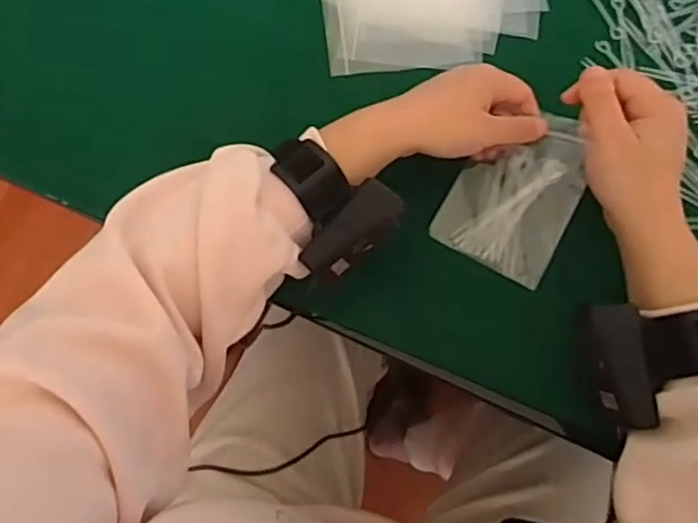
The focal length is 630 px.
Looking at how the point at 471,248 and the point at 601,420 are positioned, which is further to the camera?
the point at 471,248

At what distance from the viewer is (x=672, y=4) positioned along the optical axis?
557 millimetres

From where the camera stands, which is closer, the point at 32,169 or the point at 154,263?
the point at 154,263

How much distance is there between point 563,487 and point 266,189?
1.378ft

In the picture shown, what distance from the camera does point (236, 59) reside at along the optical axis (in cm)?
50.5

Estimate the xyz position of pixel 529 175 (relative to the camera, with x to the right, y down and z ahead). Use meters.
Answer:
(0.126, -0.065, 0.466)

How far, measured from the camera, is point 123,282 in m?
0.358

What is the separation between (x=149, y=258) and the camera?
382 mm

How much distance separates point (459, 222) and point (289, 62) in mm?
193

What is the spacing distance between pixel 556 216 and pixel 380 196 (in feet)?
0.441

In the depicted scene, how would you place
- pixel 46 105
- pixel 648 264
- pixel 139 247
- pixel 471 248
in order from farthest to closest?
pixel 46 105, pixel 471 248, pixel 648 264, pixel 139 247

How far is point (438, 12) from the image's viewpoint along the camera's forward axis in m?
0.528

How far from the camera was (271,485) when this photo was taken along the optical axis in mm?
599

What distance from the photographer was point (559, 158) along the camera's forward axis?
1.519 feet

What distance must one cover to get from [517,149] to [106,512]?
13.93 inches

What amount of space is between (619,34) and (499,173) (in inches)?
7.50

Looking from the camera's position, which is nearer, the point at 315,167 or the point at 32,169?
the point at 315,167

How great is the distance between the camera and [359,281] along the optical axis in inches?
21.71

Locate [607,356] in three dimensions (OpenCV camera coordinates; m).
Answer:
(0.147, 0.051, 0.407)

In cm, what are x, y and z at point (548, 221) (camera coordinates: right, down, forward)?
(13.4, -3.1, 45.7)

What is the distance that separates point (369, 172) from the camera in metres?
0.428

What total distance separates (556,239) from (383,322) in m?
0.159

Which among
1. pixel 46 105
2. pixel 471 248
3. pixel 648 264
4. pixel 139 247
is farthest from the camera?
pixel 46 105
